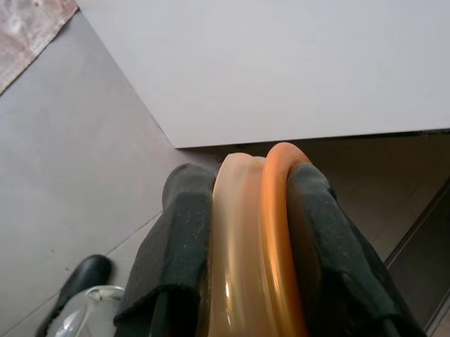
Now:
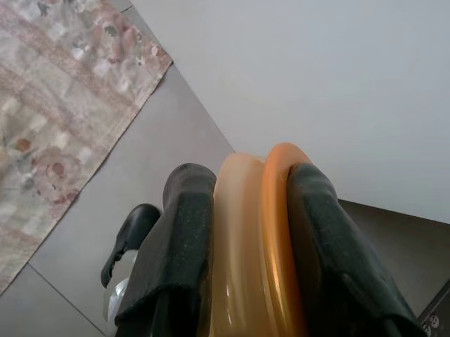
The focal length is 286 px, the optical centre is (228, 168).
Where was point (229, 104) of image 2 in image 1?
[131, 50]
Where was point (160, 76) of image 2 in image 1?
[63, 22]
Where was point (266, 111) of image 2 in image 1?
[157, 48]
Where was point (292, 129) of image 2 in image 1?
[180, 64]
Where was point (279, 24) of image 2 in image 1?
out of view
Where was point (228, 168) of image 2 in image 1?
moved
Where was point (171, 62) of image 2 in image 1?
[77, 8]
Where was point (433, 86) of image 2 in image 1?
out of view
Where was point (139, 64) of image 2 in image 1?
[36, 4]
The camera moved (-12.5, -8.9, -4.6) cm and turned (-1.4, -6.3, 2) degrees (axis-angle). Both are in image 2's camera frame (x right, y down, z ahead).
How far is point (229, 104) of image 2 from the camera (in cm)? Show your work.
In image 1: (131, 50)
Lens distortion: small
Without the rotation = (131, 50) rotated by (1.4, 6.3, -2) degrees = (160, 48)
Shift in x = 160 - 229 = -69 px
Pixels from centre = 160 - 228 = -68 px
Depth = (focal length * move right - pixels from centre * move ahead) / shift = (286 * (-12.5) - (-68) * (-4.6)) / (-69) = (-3575 - 312.8) / (-69) = -3887.8 / (-69) = 56.3 cm
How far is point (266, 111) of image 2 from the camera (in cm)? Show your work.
In image 1: (157, 48)
Lens distortion: small
Without the rotation = (157, 48) rotated by (1.4, 6.3, -2) degrees = (185, 44)
Shift in x = 185 - 266 = -81 px
Pixels from centre = 185 - 228 = -43 px
Depth = (focal length * move right - pixels from centre * move ahead) / shift = (286 * (-12.5) - (-43) * (-4.6)) / (-81) = (-3575 - 197.8) / (-81) = -3772.8 / (-81) = 46.6 cm
